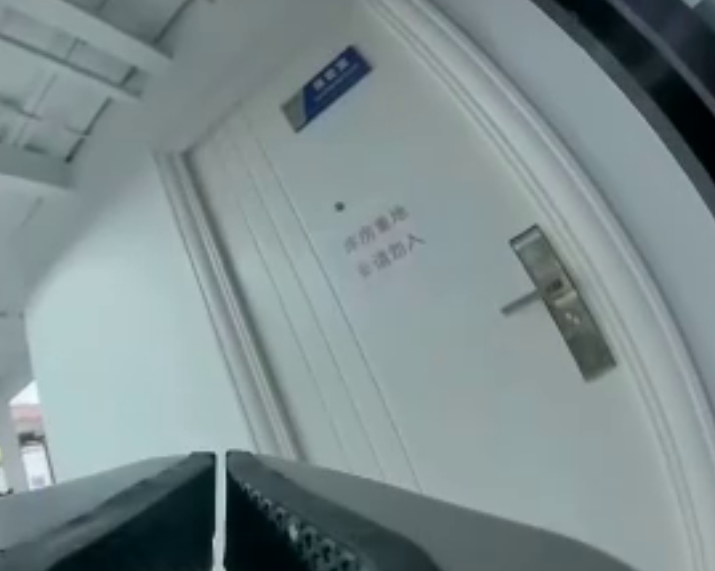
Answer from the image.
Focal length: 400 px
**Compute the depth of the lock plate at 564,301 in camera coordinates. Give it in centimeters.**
Approx. 85.3 cm

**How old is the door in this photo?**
The photo cannot show its age.

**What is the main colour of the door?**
White.

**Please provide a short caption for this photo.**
A gripper facing a closed door with signage.

